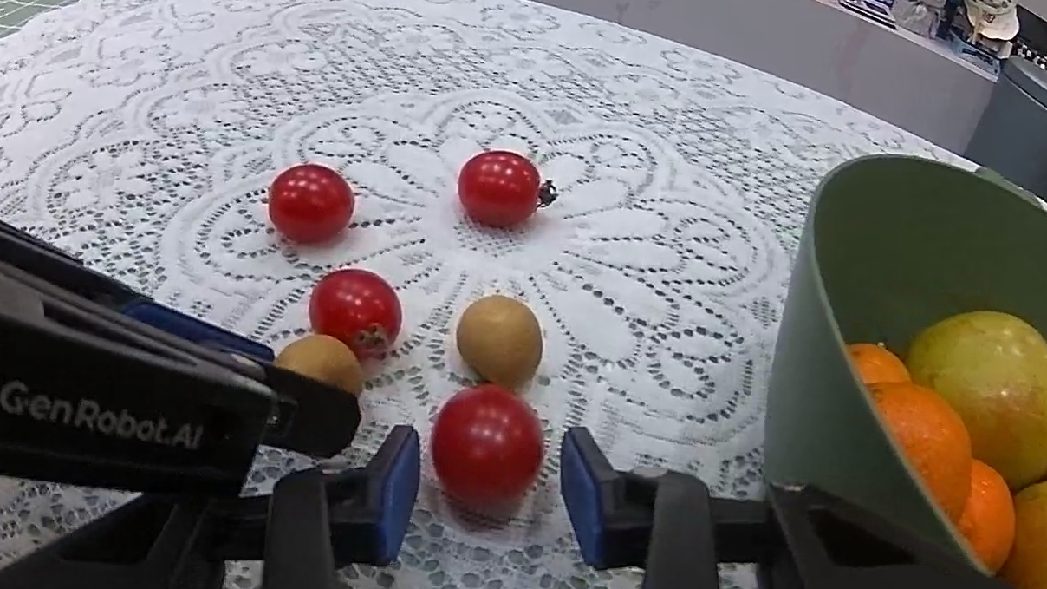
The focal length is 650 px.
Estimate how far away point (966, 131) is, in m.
1.210
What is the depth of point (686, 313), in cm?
23.4
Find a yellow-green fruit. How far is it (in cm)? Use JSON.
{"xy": [995, 370], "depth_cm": 15.2}
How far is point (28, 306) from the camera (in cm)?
6.4
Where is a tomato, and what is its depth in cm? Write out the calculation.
Pixel: (354, 304)
Edges: (315, 286), (399, 334)
Size in pixels = √((399 − 315)² + (334 − 286)²) = 97 px
True size ≈ 2.9 cm
Distance from the camera = focal length × true size ÷ size in pixels = 650 × 2.9 ÷ 97 = 19.4 cm
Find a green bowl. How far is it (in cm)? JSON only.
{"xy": [903, 241], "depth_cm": 19.5}
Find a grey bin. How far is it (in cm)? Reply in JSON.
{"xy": [1033, 124], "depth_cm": 95.0}
